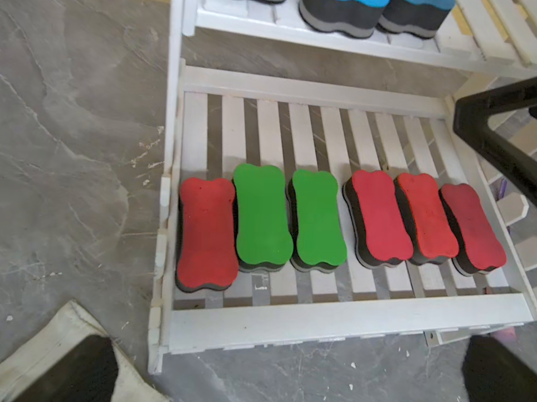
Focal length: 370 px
### Give an estimate of the overall length of the red eraser located at (209, 266).
The estimated length of the red eraser located at (209, 266) is 0.066 m.

### Width across the red eraser located at (209, 266), please.
A grasp on the red eraser located at (209, 266) requires a jaw opening of about 0.034 m.

